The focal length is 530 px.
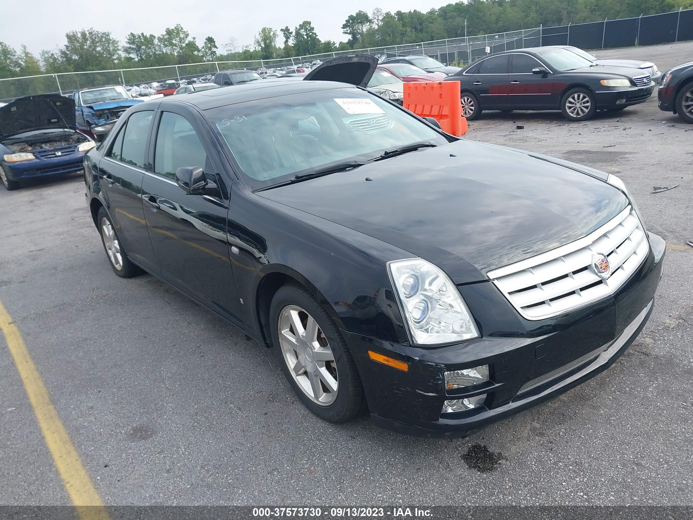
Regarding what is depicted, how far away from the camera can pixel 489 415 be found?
7.29 feet

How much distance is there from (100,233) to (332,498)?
171 inches

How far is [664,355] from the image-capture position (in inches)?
120

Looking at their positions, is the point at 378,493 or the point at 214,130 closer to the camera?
the point at 378,493

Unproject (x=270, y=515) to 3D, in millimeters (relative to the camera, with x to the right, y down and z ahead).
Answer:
(-330, 1112, 2309)

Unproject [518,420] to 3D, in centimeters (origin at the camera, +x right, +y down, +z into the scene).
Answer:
(88, 82, 271)

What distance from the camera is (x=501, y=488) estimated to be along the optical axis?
90.4 inches

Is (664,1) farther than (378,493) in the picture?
Yes

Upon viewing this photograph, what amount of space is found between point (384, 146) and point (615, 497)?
8.15 ft

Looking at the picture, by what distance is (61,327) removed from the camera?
14.5ft

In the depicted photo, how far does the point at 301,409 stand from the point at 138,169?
2439 mm

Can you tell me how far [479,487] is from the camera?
2.31m

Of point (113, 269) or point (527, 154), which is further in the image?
point (113, 269)

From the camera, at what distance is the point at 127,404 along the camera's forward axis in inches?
128

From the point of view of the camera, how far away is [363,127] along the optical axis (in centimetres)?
381

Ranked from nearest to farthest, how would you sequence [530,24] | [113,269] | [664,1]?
[113,269] → [664,1] → [530,24]

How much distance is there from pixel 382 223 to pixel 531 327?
2.77 ft

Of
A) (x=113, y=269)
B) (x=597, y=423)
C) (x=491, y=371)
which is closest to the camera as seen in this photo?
(x=491, y=371)

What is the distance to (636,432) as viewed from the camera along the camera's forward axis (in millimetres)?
2496

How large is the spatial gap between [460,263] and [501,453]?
954 millimetres

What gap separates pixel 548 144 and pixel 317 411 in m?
7.89

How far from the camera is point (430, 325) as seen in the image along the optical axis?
7.19 feet

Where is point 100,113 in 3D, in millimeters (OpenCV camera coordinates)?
(-7244, -4313, 15594)
